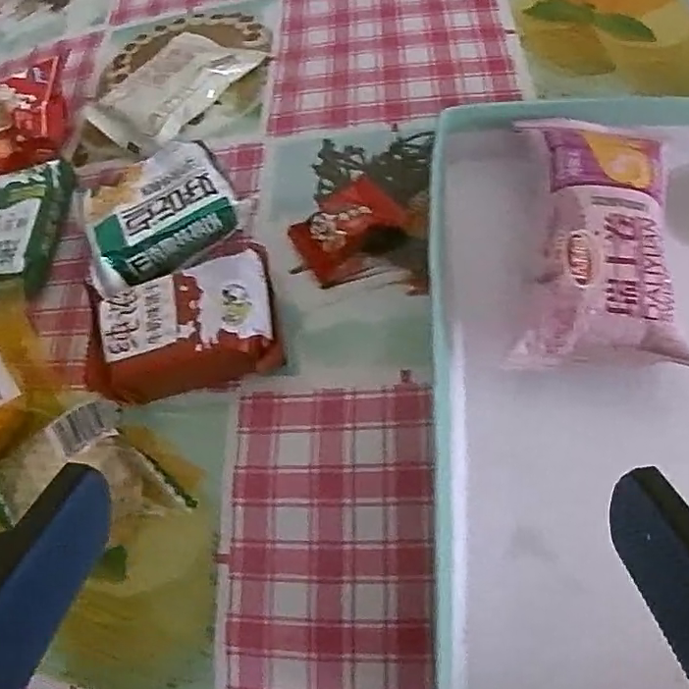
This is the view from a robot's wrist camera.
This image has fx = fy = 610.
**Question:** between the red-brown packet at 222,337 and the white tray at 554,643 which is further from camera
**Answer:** The red-brown packet

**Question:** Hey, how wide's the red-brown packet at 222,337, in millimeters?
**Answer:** 44mm

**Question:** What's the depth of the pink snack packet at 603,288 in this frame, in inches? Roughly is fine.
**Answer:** 7in

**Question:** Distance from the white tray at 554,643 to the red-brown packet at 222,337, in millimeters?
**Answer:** 147mm

